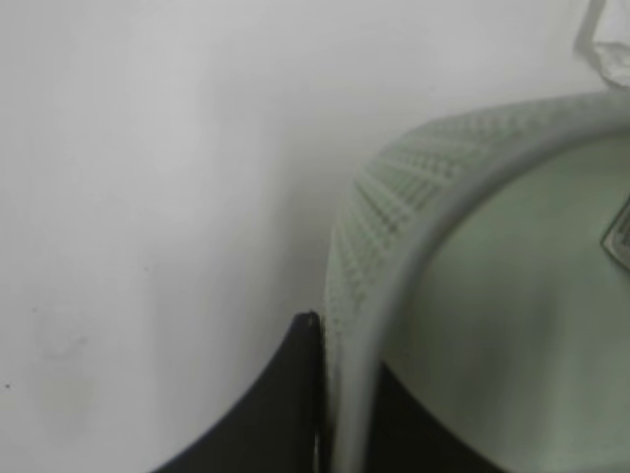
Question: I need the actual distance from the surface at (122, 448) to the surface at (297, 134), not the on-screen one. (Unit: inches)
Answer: 6.1in

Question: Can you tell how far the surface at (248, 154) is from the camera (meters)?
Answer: 0.188m

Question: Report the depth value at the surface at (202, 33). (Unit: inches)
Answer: 6.9in

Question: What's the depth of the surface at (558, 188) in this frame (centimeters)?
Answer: 16.4cm

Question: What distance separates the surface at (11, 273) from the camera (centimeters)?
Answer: 18.9cm

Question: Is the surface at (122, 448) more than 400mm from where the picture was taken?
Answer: No

